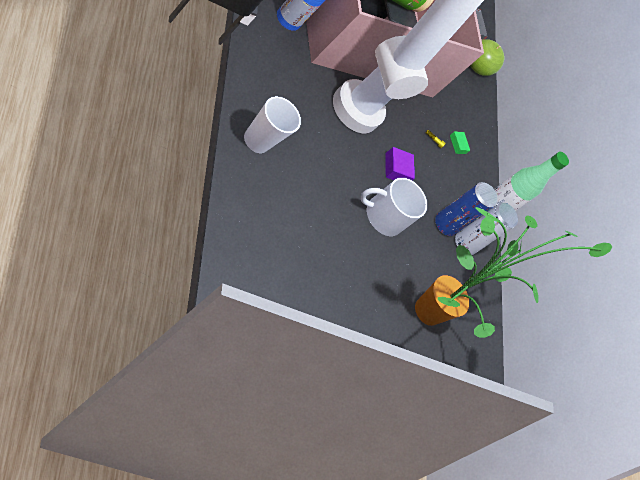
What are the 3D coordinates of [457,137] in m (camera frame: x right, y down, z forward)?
(0.282, -0.210, 2.526)

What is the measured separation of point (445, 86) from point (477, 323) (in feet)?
1.810

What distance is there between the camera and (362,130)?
2.387 meters

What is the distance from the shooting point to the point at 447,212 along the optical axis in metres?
2.370

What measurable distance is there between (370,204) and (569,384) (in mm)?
650

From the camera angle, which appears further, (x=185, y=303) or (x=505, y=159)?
(x=505, y=159)

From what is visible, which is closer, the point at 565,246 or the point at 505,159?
the point at 565,246

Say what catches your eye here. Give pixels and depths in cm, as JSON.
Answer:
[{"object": "block", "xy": [459, 142], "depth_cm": 252.3}, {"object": "can", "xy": [466, 209], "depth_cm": 233.0}]

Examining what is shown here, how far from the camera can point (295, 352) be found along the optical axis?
2.041 m

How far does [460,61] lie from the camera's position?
246.1cm

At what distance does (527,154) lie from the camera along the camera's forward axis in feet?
9.990

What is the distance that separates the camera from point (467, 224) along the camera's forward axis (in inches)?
93.16

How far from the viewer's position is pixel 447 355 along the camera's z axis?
226.4cm

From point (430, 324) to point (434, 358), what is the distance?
0.065 metres

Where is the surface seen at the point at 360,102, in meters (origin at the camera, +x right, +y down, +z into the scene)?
(0.078, -0.263, 2.360)

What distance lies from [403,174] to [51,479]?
36.05 inches

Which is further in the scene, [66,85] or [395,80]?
[66,85]

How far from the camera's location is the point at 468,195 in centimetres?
232.4
